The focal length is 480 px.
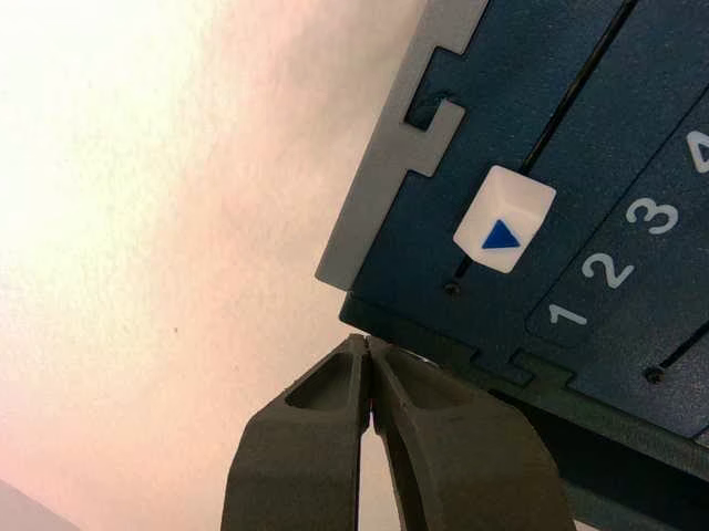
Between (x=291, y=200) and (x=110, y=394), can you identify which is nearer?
(x=291, y=200)

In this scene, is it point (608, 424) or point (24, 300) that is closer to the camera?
point (608, 424)

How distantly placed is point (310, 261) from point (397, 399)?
13.9cm

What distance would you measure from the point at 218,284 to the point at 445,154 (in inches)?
6.91

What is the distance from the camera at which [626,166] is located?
0.092 m

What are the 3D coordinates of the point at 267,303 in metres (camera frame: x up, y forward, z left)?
(-0.020, 0.247, 0.045)

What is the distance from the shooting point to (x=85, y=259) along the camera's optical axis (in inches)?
9.99

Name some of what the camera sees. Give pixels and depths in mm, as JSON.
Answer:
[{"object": "white slider", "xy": [503, 219], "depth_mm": 93}]

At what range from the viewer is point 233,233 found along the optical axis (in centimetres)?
22.9

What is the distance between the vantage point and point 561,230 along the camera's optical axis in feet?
0.329

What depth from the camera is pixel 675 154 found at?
0.089m

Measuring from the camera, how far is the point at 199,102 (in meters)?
0.197

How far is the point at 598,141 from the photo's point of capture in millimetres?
91

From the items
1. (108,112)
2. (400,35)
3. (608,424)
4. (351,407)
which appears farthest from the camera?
(108,112)

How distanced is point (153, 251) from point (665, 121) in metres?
0.223

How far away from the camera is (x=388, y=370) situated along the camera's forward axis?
110 mm

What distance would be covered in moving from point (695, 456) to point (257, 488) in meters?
0.116

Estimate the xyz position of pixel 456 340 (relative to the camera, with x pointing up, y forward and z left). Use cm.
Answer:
(-1.8, 11.9, -2.5)
